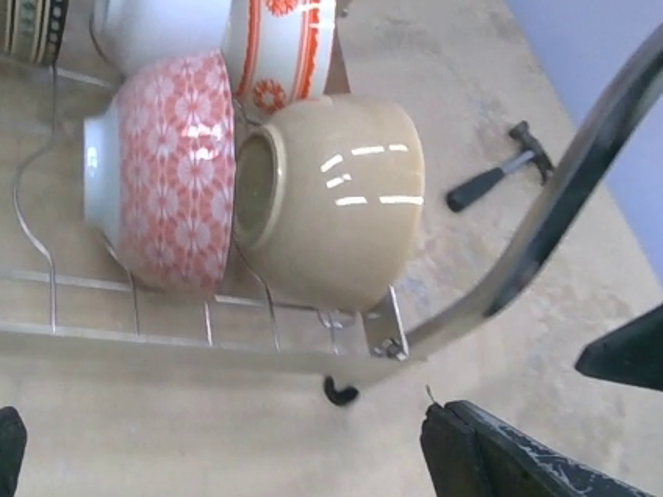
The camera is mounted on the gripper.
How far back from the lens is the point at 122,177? Close to 26.7 centimeters.
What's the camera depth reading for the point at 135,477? Roughly 31.8 centimeters.
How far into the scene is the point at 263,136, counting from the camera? 32.3 centimeters.
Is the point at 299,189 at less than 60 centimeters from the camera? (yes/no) Yes
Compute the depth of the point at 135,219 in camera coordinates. That's 26.8 centimeters.
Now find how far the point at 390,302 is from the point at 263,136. Close to 11.3 centimeters.
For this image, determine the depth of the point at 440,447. Depth: 14.0 centimeters.
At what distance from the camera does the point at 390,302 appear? That's 36.8 centimeters.
